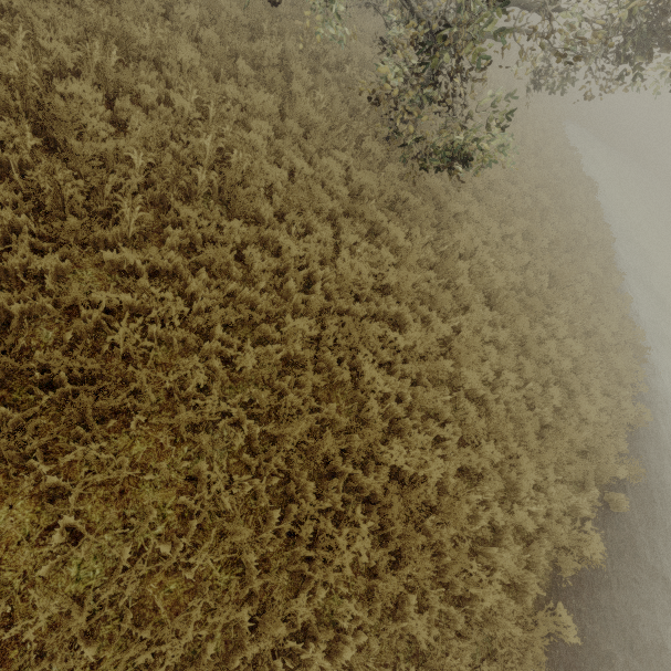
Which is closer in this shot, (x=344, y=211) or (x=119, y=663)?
(x=119, y=663)

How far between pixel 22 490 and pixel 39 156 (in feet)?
13.8

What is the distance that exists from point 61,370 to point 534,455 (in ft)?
27.1

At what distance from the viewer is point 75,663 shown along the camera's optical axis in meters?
3.14

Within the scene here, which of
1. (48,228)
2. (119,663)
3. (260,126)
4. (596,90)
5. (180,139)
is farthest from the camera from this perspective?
(596,90)

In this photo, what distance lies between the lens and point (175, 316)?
487 cm

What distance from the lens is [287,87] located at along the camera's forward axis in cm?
911

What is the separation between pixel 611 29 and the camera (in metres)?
6.87

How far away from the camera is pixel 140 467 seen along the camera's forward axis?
13.5 ft

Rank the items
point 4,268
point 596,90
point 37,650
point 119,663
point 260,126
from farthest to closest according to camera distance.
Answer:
1. point 596,90
2. point 260,126
3. point 4,268
4. point 119,663
5. point 37,650

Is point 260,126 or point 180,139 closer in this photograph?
point 180,139

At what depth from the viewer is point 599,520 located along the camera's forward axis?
322 inches

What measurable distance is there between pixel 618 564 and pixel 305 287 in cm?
926

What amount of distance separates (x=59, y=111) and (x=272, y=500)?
608 centimetres

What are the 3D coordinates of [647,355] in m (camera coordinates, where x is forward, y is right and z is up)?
(15.01, 13.41, -0.86)

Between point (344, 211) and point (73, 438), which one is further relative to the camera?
point (344, 211)

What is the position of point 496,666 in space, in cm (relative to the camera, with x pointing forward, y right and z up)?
(502, 231, -473)

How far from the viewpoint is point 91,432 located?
3.92 meters

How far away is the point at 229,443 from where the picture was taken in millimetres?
4734

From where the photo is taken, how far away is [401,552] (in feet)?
16.7

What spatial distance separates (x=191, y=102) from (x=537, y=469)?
1010 cm
